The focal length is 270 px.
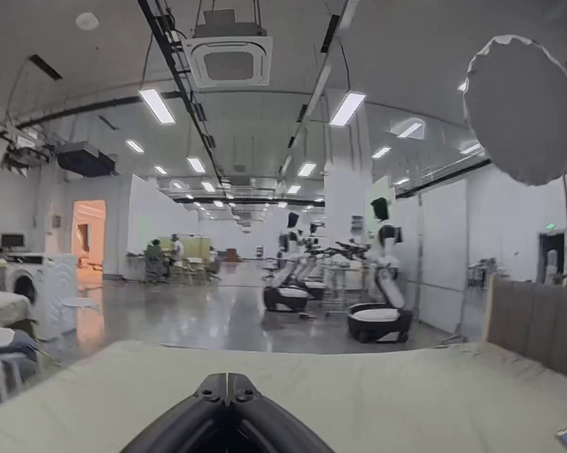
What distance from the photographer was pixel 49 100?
482.9 cm

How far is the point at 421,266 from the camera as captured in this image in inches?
139.61

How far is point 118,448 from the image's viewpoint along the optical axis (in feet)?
1.12

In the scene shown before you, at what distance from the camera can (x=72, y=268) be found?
7.002ft

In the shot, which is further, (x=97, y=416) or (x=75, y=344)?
(x=75, y=344)

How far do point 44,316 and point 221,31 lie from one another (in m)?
3.61

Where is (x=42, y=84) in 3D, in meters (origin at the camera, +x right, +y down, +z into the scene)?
(-5.736, -3.984, 4.228)

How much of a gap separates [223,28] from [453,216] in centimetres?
346.6

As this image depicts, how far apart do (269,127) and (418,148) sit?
5310 millimetres

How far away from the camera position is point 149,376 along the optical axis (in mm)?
710

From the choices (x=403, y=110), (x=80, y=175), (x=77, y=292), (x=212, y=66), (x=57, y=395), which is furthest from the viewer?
(x=403, y=110)

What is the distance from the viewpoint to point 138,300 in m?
4.16

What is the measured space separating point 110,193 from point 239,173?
436.0 cm

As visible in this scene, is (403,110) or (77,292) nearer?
(77,292)

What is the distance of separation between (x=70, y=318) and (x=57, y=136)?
6.48m

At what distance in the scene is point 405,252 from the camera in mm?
3999

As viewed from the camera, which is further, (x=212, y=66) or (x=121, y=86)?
(x=121, y=86)

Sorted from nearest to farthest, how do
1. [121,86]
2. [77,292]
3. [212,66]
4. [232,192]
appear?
[77,292] < [212,66] < [121,86] < [232,192]

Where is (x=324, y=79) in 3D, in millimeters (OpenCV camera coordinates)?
(901, -2871, 4801)

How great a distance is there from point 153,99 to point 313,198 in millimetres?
6365

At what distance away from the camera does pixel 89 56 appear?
13.234 ft

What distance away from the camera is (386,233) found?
2.73 m

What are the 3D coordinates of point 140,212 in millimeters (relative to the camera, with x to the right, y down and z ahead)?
(-4197, -517, 7116)
